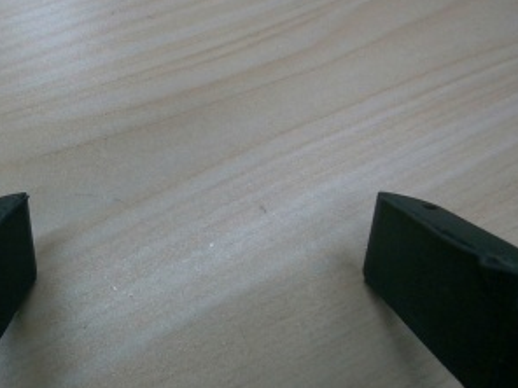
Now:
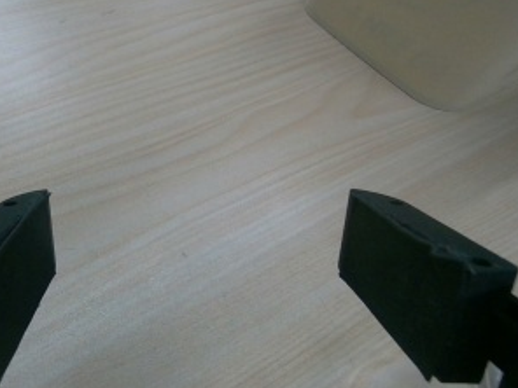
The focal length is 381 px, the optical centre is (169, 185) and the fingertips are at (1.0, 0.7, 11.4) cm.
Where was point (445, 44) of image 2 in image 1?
out of view
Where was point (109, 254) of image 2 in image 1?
[146, 204]
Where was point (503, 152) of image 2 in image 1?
out of view
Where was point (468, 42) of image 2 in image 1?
out of view
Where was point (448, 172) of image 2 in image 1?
out of view
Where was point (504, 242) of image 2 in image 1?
out of view
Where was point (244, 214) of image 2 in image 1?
[356, 148]
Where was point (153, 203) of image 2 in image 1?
[213, 131]
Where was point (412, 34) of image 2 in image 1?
out of view
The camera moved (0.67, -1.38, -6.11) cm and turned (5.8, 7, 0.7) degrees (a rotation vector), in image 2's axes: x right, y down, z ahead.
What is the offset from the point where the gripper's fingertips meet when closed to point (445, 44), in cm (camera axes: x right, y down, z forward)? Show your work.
In image 1: out of view, so can't triangulate
Estimated depth: about 21.9 cm
Right of the camera: about 16.0 cm
Down from the camera: about -8.2 cm
Offset = (right, down, depth) - fingertips = (16.0, -8.2, 21.9) - (1.0, 0.7, 11.4) = (15.0, -8.9, 10.5) cm
Is that point where the fingertips would close? no
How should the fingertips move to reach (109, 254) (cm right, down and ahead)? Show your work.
In image 1: (146, 204)
Lens distortion: small
Without the rotation = (146, 204) rotated by (-5.8, -7, -0.7) degrees = (99, 244)
Disparity in x = 99 - 109 = -10 px
Pixels from centre = 99 - 169 = -70 px
Depth = (focal length * move right - pixels from centre * move ahead) / disparity = (381 * 0.67 - (-70) * (-6.11)) / (-10) = (255.27 - 427.7) / (-10) = -172.43 / (-10) = 17.2 cm
Right of the camera = (x - centre x) * depth / focal length = (109 - 169) * 17.2 / 381 = -2.7 cm
Down from the camera = (y - centre y) * depth / focal length = (254 - 185) * 17.2 / 381 = 3.1 cm
Offset = (right, down, depth) - fingertips = (-2.7, 3.1, 17.2) - (1.0, 0.7, 11.4) = (-3.7, 2.4, 5.8) cm
Is that point where the fingertips would close? no
